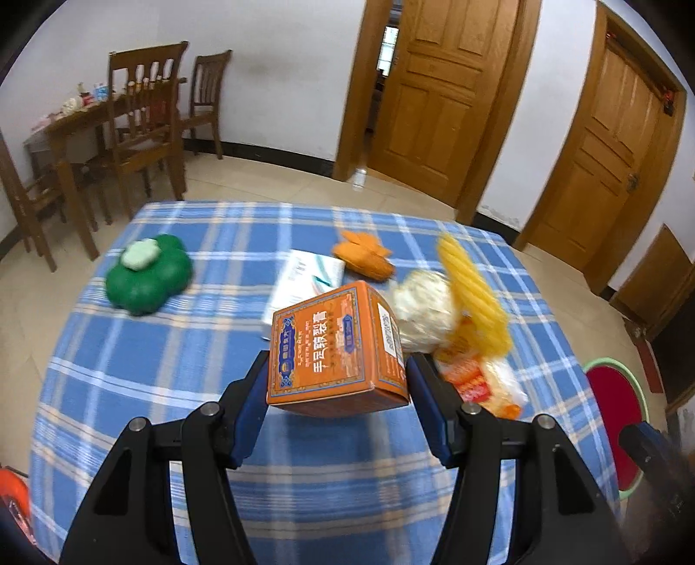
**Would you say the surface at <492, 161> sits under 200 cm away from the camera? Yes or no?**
yes

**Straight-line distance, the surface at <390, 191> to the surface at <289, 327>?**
Straight line: 182 cm.

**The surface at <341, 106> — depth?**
Estimated at 140 cm.

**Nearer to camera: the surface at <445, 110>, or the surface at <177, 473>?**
The surface at <177, 473> is closer to the camera.

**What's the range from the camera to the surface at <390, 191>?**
The camera is 176 cm from the surface at <390, 191>.

